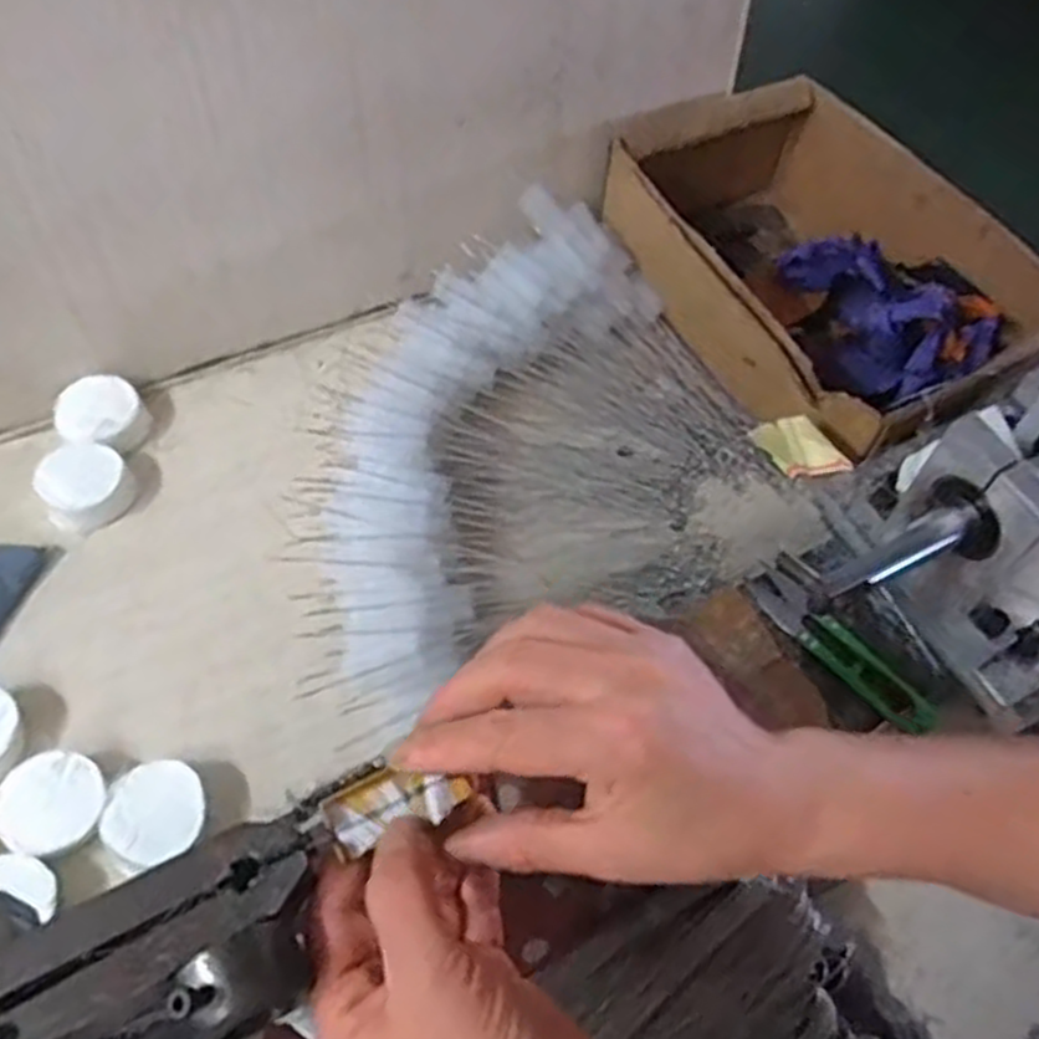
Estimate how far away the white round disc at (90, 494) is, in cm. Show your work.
Endpoints: (44, 505), (126, 462)
Actual span ≈ 5.4 cm
Span in the image = √((126 - 44)² + (505 - 462)²) = 93 px
Focal length ≈ 950 px
Distance = focal length · actual span / span in the image = 950 · 5.4 / 93 = 55.2 cm
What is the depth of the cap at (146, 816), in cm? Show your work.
Endpoints: (152, 761), (152, 868)
Actual span ≈ 5.1 cm
Span in the image = 868 - 761 = 107 px
Distance = focal length · actual span / span in the image = 950 · 5.1 / 107 = 45.3 cm
